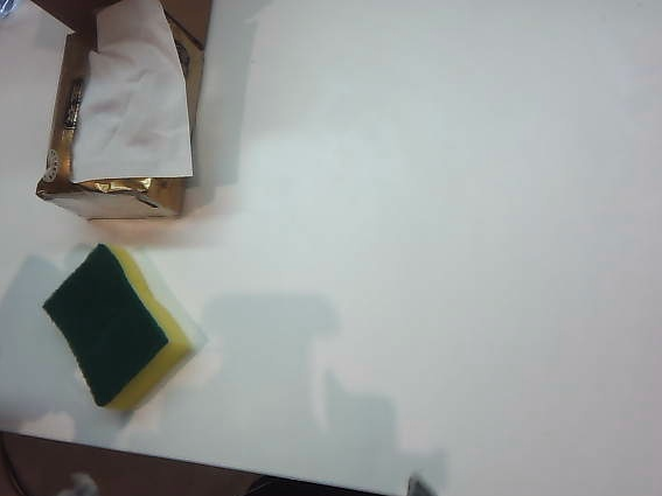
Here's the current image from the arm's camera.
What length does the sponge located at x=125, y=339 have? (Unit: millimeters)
Probably 106 mm.
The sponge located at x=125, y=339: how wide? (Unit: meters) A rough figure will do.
I'd estimate 0.07 m.
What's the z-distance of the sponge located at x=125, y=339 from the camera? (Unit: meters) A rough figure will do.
Looks like 0.37 m.
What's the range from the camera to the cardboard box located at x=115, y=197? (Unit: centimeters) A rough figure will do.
Estimated at 38 cm.
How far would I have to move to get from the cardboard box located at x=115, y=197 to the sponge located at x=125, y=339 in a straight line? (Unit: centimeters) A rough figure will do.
About 10 cm apart.
